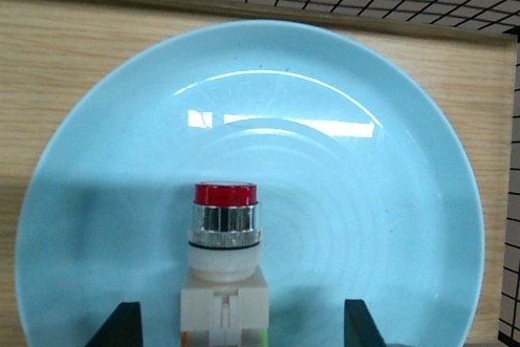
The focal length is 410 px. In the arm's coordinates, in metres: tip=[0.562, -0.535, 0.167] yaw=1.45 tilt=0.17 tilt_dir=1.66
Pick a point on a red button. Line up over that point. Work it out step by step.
Red button: pixel (225, 273)
Going straight down, the gripper lands at: (244, 315)
Offset right in the image ~ -0.007 m
Offset up in the image ~ 0.023 m
Image right, in the arm's axes = (cos(yaw), sin(yaw)) = (cos(1.45), sin(1.45)) = (0.121, 0.993)
Image up, in the arm's axes = (-sin(yaw), cos(yaw)) = (-0.993, 0.121)
Move = offset right * image right + offset up * image up = -0.007 * (0.121, 0.993) + 0.023 * (-0.993, 0.121) = (-0.024, -0.004) m
New position = tip + move = (0.562, -0.535) + (-0.024, -0.004) = (0.538, -0.539) m
Distance to move = sqrt((-0.024)**2 + (-0.004)**2) = 0.024 m
Already lined up (within 0.02 m)? 0.024 >= 0.02, so no
